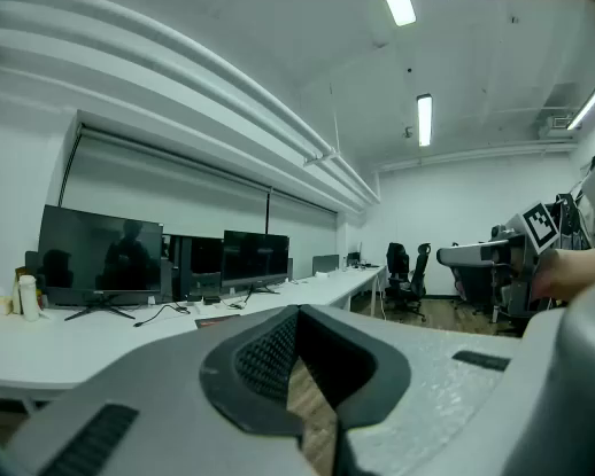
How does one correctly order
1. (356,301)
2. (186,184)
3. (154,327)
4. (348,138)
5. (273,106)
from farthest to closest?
(356,301) → (348,138) → (186,184) → (273,106) → (154,327)

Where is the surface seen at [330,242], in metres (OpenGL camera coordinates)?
(0.589, -0.086, -3.098)

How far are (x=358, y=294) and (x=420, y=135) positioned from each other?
3.49 metres

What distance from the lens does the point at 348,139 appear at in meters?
3.02

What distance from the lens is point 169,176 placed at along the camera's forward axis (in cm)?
108.3

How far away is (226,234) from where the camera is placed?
3.433 feet

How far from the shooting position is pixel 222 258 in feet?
3.38

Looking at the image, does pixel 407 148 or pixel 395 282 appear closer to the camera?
pixel 395 282

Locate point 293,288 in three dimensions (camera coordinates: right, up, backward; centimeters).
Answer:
(-3.5, -45.9, -155.3)

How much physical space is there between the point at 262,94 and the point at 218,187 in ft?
2.89

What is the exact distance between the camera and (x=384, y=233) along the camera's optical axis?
3.61 meters

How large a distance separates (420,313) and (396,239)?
5.409ft

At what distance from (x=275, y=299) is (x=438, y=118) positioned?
3737mm

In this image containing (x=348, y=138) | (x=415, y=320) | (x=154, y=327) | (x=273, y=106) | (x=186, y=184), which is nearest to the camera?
(x=154, y=327)

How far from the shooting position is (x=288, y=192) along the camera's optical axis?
6.950 ft

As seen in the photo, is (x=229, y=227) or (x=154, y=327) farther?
(x=229, y=227)

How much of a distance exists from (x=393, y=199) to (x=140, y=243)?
13.692 feet

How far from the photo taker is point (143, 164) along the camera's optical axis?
0.92 meters

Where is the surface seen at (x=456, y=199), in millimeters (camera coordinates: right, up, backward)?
(3236, 718, -2750)

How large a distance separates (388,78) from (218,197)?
8.523 feet

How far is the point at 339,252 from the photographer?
3240 mm

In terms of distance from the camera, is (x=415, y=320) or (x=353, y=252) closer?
(x=415, y=320)

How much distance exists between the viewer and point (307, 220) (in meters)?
2.54
